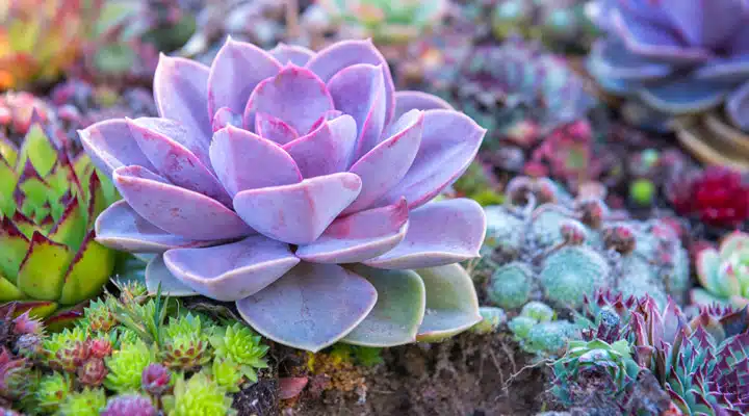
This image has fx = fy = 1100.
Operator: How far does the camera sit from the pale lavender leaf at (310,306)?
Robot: approx. 37 centimeters
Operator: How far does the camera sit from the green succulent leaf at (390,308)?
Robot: approx. 38 centimeters
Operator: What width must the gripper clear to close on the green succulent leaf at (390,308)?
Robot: approx. 3 centimeters
